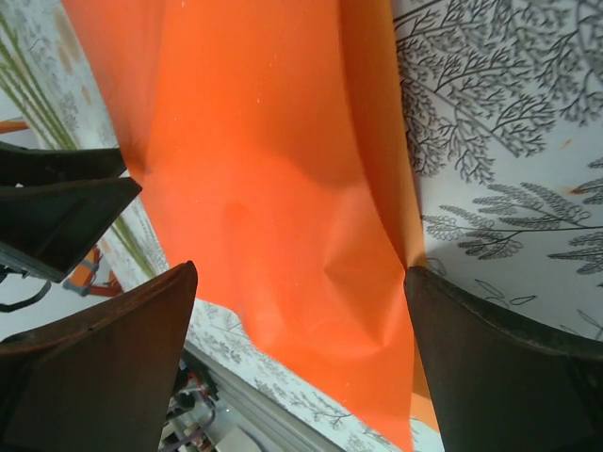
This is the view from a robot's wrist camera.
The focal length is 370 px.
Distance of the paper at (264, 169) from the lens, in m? roughly 0.189 metres
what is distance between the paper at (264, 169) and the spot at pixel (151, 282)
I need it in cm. roughly 8.8 centimetres
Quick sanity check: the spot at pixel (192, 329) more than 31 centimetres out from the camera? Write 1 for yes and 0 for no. 1
